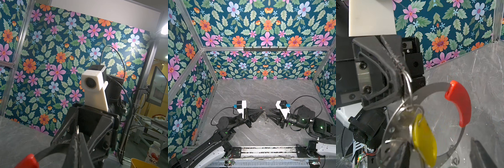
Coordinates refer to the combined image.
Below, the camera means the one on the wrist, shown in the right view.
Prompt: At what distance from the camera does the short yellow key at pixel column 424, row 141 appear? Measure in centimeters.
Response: 9.1

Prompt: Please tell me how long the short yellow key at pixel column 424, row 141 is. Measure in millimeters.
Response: 35

